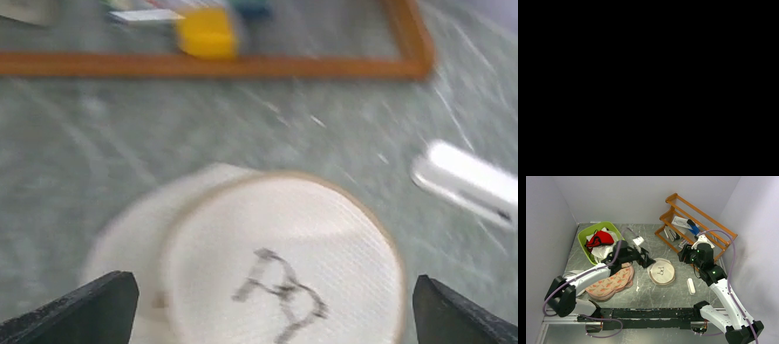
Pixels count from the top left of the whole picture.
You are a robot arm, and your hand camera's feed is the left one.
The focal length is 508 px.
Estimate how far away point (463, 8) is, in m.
0.58
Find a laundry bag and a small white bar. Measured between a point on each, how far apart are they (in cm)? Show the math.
Laundry bag: pixel (285, 306), depth ≈ 30.9 cm
Small white bar: pixel (478, 185), depth ≈ 41.7 cm
Offset in the image plane ≈ 17.8 cm
Depth offset = 41.7 - 30.9 = 10.8 cm
Straight-line distance = √(offset in the image plane² + depth offset²) = √(17.8² + 10.8²) = 20.8 cm
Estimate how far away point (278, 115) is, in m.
0.44
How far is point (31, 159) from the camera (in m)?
0.36
